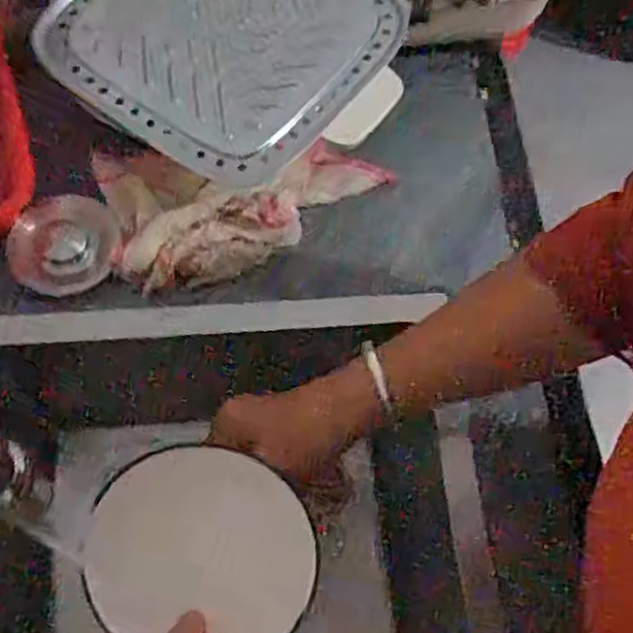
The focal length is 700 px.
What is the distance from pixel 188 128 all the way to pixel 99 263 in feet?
0.384

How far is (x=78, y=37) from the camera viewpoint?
0.514 metres

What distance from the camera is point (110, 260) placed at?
0.514 metres

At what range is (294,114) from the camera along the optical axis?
20.12 inches

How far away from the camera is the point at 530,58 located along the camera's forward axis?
60.6cm

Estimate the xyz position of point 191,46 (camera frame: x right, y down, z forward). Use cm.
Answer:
(-9.1, -19.4, 51.8)

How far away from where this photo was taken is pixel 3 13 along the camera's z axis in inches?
19.29

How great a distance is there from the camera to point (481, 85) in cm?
61.4

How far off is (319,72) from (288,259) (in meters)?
0.134

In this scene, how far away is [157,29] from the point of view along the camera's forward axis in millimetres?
524

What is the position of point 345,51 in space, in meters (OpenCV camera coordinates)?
(0.020, -0.192, 0.529)

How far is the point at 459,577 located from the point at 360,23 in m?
0.404

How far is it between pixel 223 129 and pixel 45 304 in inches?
7.13

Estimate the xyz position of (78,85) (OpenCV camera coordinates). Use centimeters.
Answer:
(-16.8, -16.3, 50.0)

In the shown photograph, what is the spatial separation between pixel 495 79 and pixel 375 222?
0.162 metres

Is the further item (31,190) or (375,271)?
(375,271)

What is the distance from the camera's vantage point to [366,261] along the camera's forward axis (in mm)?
565

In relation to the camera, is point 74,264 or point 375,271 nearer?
point 74,264

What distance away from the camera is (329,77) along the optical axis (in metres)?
0.521

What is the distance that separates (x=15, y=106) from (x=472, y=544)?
43.9 cm
